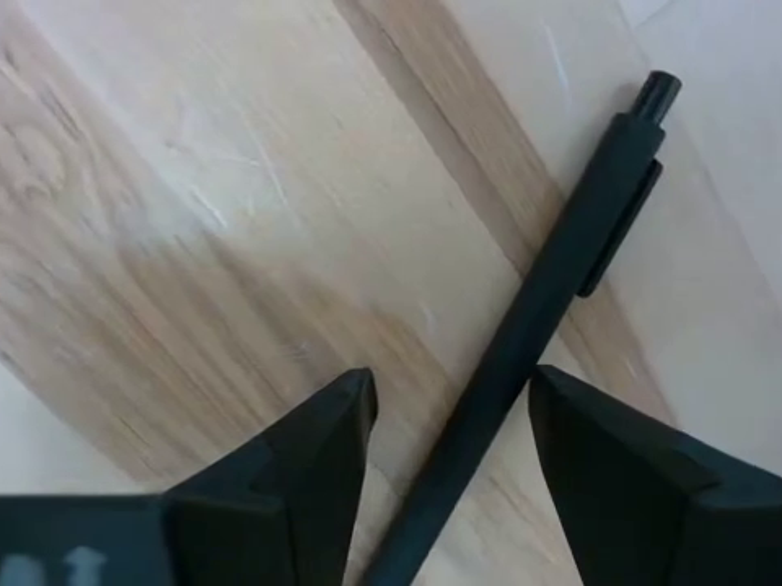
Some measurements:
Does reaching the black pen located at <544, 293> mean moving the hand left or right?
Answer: right
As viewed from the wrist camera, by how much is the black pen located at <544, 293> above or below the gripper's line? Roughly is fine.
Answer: up: 21 mm
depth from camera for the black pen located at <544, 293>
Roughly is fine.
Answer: ~102 mm
